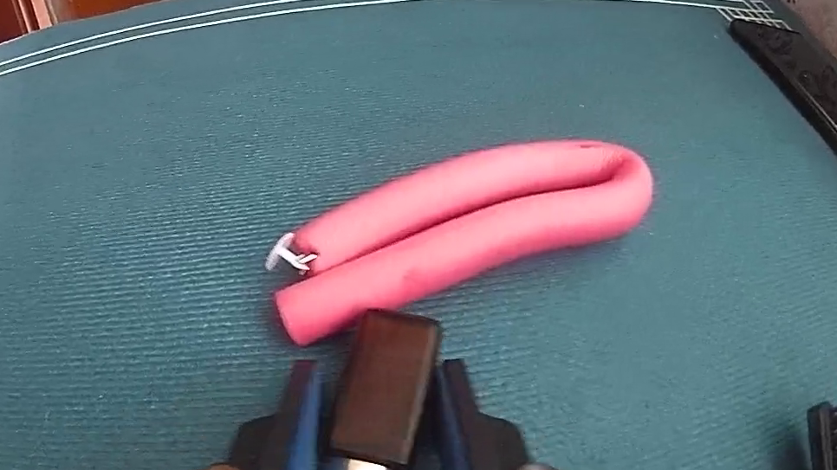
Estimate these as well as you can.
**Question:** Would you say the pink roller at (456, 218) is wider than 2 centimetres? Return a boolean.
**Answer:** True

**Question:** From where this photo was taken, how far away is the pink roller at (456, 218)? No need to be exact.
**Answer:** 0.14 metres.

